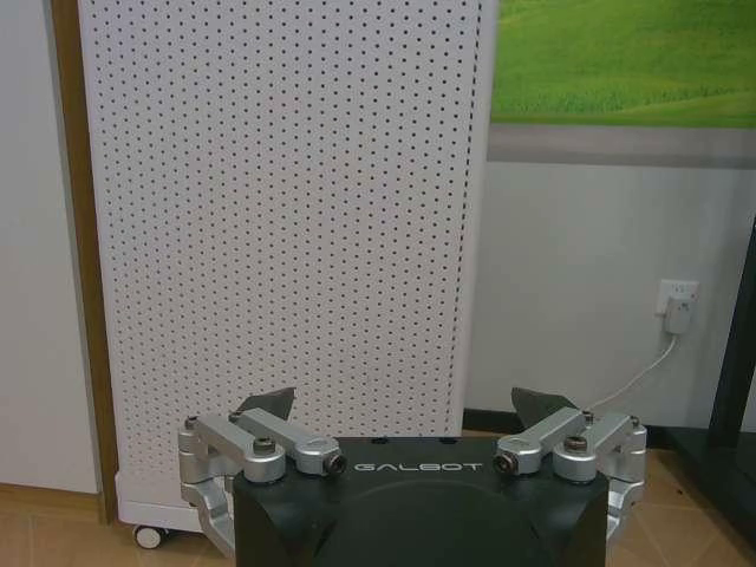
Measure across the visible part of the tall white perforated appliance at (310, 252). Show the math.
True size: about 53.5 cm
Opposite edges: (100, 252), (474, 252)
Size in pixels = 474 - 100 = 374 px
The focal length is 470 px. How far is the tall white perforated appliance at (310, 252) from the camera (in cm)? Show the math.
Depth = focal length * true size / size in pixels = 470 * 53.5 / 374 = 67.2 cm
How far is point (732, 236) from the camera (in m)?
1.040
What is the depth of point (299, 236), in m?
0.632
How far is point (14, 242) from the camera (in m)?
0.710
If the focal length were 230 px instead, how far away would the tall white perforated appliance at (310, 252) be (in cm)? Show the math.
Depth = focal length * true size / size in pixels = 230 * 53.5 / 374 = 32.9 cm
